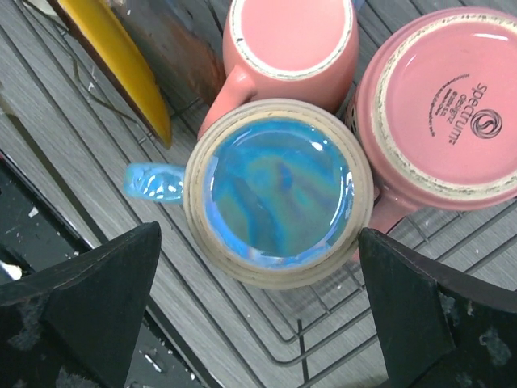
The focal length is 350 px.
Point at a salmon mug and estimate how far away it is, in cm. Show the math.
Position in the image: (291, 40)
Edges: (224, 68), (355, 68)
Size in the image = 355 - 224 = 131 px
Actual size ≈ 6.6 cm
Depth = focal length * actual size / size in the image = 350 * 6.6 / 131 = 17.6 cm
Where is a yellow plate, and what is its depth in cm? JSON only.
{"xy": [86, 15], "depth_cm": 14.8}
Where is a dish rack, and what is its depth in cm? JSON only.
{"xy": [334, 293], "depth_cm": 28.5}
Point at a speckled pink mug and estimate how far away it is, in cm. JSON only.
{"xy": [457, 116], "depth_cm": 14.8}
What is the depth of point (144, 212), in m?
0.296
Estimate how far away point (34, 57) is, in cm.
30.4
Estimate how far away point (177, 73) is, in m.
0.191
